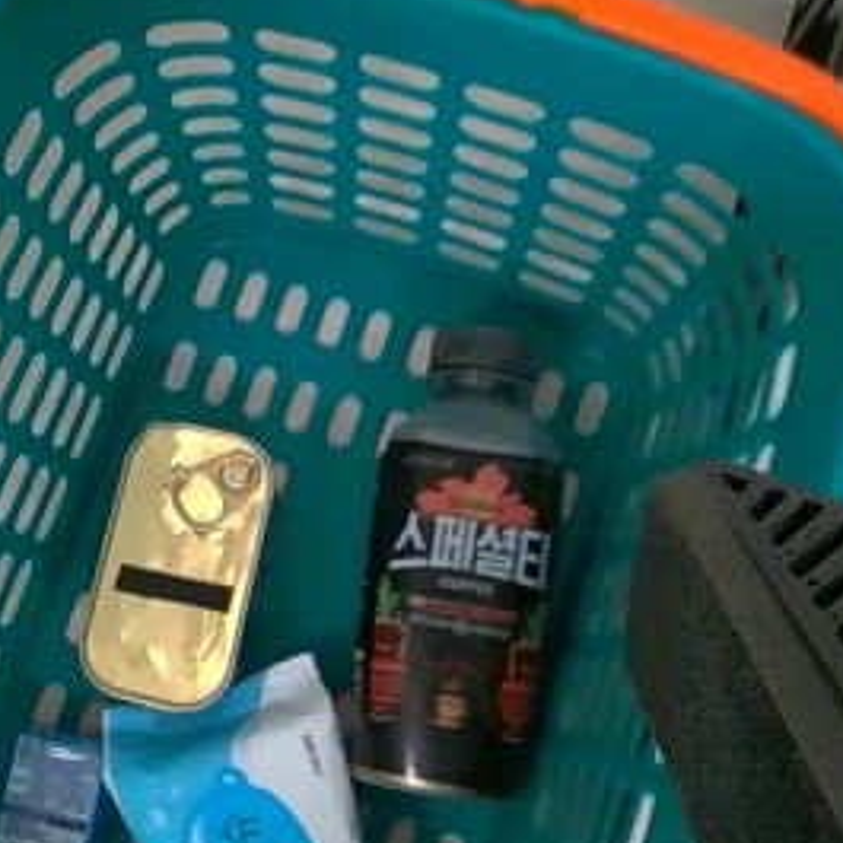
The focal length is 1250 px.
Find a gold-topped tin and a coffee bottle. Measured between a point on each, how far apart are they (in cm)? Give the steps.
Gold-topped tin: pixel (179, 567), depth: about 44.7 cm
Coffee bottle: pixel (466, 599), depth: about 41.8 cm
Difference across the image: about 9.9 cm
Depth difference = 44.7 - 41.8 = 2.9 cm
Distance = sqrt(difference across the image^2 + depth difference^2) = sqrt(9.9^2 + 2.9^2) = 10.3 cm
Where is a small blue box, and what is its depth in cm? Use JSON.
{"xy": [39, 841], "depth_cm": 45.3}
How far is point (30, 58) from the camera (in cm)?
36.5
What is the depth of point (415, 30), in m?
0.366
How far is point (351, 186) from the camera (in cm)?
46.8
